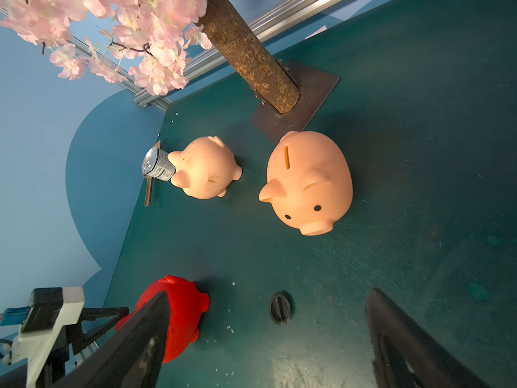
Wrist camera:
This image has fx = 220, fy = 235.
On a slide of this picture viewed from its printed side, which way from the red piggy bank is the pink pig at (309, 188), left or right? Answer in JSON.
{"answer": "right"}

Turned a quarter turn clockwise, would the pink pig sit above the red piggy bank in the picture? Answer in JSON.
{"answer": "no"}

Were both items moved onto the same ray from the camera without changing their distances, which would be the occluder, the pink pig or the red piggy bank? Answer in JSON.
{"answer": "the pink pig"}

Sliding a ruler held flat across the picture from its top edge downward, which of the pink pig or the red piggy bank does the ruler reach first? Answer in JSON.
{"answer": "the pink pig"}

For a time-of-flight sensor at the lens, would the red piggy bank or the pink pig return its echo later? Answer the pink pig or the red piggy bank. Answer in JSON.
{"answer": "the red piggy bank"}

